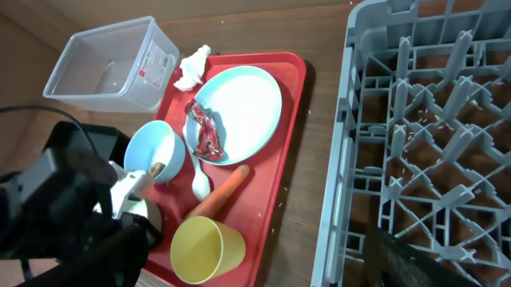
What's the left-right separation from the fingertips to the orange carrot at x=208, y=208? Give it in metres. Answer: 0.068 metres to the left
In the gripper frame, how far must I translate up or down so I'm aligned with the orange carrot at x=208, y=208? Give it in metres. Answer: 0.182 metres down
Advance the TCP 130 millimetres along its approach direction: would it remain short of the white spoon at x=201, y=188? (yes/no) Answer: yes
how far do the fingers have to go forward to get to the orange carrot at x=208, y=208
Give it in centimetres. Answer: around 24.2 centimetres
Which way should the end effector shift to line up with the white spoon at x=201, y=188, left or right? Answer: left
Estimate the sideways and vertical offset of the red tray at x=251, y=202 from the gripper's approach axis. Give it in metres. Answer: 0.004 metres to the left, then 0.172 metres down
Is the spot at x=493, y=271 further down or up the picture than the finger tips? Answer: down
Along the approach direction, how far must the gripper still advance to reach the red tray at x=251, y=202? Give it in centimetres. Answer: around 24.5 centimetres
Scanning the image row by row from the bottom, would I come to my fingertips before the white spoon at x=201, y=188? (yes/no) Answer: yes
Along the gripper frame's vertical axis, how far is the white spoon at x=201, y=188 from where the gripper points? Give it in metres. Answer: 0.175 metres down
